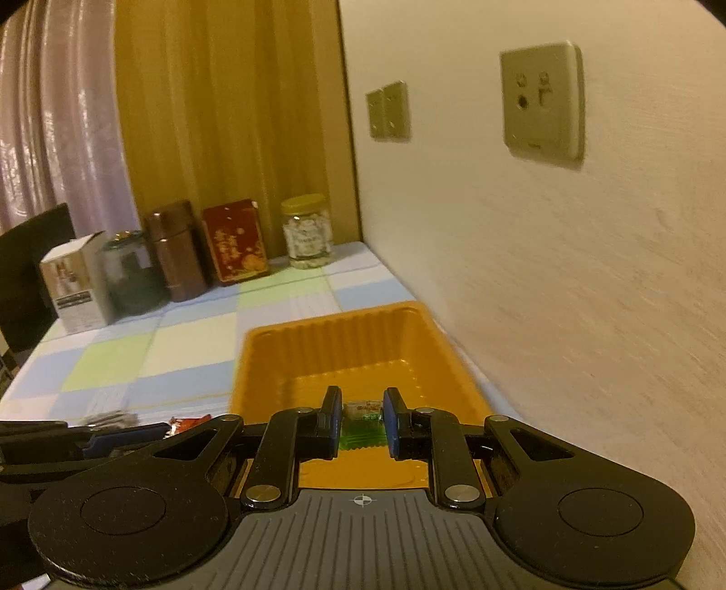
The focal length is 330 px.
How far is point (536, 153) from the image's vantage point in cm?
21.6

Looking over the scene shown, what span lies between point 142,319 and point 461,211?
62.2 centimetres

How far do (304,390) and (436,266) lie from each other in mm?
236

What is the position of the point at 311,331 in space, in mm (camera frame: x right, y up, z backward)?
(-57, -19, -392)

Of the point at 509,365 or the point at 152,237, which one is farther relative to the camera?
the point at 152,237

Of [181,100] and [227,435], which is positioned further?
[181,100]

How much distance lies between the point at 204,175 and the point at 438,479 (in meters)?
0.74

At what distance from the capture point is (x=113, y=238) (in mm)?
558

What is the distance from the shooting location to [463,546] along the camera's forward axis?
4.3cm

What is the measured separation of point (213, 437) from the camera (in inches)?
3.06

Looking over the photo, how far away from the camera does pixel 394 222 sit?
1.891 ft

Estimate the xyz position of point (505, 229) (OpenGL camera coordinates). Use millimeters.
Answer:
(132, 78, -284)

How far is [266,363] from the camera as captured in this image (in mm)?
380

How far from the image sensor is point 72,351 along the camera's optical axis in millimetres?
511

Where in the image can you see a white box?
(75,290)

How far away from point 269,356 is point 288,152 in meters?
0.48

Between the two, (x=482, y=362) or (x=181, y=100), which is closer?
(x=482, y=362)

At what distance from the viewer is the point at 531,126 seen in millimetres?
206

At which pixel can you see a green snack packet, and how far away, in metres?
[363,427], 0.127 metres
